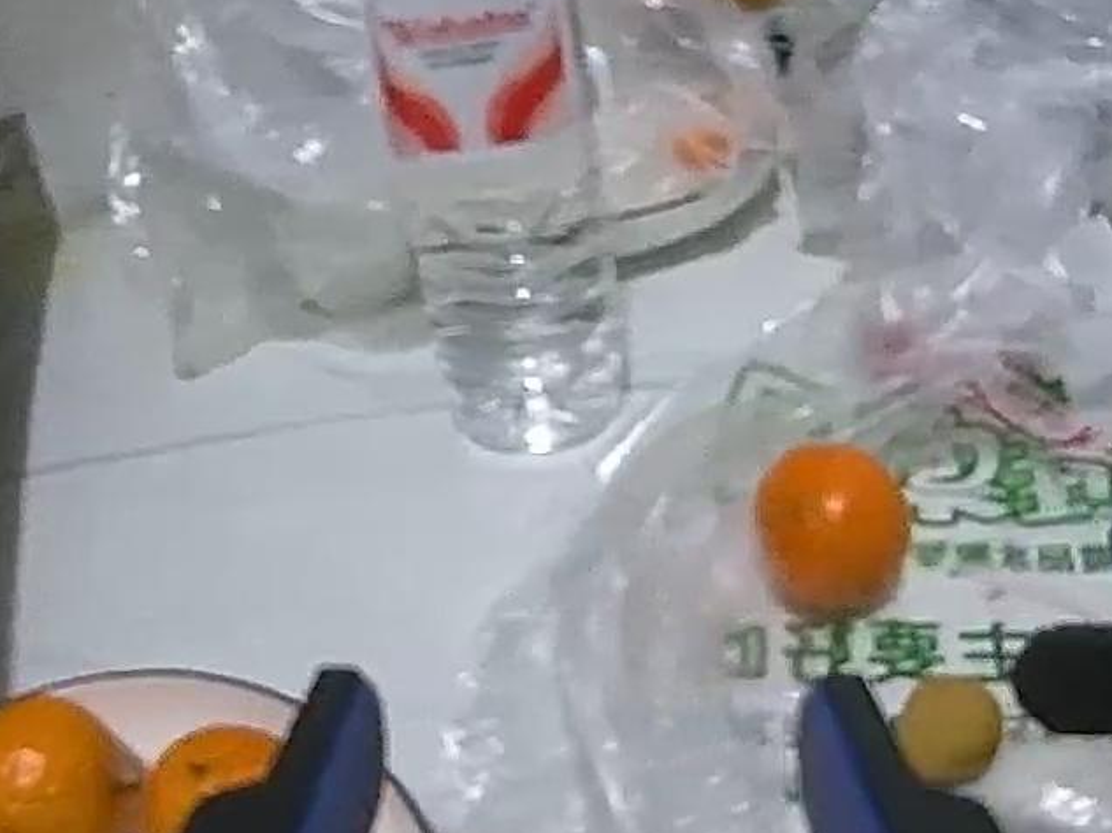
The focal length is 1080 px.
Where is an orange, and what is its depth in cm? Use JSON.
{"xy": [828, 507], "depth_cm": 26.8}
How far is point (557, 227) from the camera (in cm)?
32.1
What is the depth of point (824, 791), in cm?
10.3
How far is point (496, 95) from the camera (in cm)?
29.0
